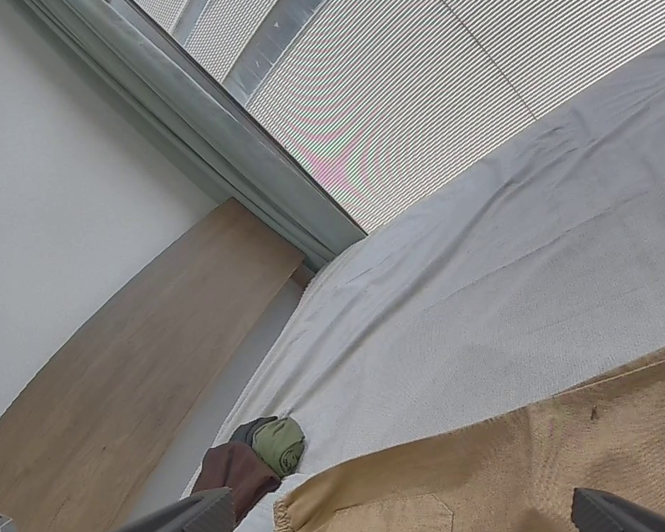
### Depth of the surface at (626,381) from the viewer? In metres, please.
0.188 meters

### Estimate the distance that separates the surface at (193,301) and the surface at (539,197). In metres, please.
1.036 meters

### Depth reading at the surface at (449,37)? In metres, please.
0.983 meters

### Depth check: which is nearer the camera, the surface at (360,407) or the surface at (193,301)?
the surface at (360,407)

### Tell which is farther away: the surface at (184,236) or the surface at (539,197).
the surface at (184,236)

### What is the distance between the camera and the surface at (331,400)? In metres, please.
0.582 meters

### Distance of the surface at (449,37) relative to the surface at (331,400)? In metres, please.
1.056 meters

